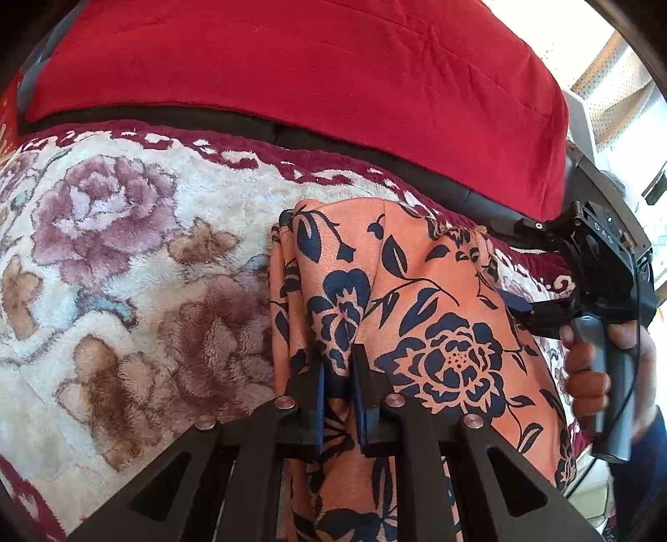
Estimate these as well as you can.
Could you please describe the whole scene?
A dark gripper reaches over an orange cloth with a navy floral pattern, which lies on a cream blanket decorated with large flowers. A red cloth is draped over a dark surface behind it. On the right, a person's hand holds another black and grey gripper-like device near the cloth.
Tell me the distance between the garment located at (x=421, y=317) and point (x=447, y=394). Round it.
approx. 5 cm
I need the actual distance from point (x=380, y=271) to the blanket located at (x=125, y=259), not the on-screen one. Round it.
approx. 17 cm
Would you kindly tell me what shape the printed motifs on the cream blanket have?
They are shaped like large, many-petalled flowers.
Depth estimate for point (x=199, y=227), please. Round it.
approx. 18 cm
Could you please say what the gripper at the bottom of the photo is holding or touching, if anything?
Its jaws appear to be touching the orange cloth with the dark floral print.
